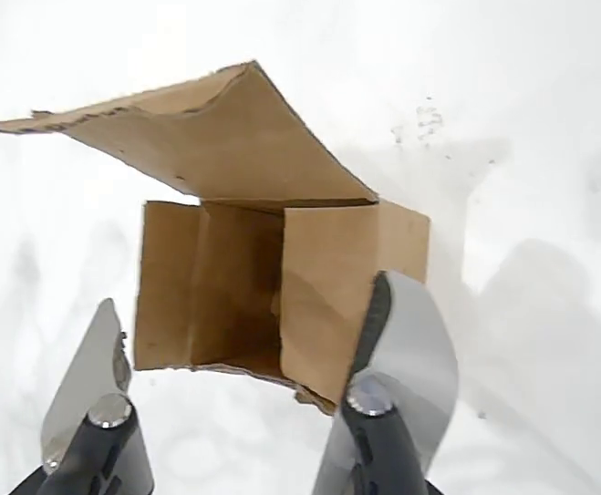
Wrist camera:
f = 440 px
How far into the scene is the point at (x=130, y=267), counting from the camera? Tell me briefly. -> It's 0.335 m away.
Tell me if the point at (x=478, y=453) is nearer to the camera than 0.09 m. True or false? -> False
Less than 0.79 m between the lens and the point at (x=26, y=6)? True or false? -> True
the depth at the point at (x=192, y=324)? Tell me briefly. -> Its depth is about 0.200 m.
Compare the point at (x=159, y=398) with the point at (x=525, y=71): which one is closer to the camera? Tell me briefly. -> I'd say the point at (x=525, y=71).
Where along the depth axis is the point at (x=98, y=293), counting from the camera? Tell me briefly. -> Maybe 0.355 m.
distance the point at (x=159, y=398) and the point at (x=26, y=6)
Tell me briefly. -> Roughly 0.389 m.
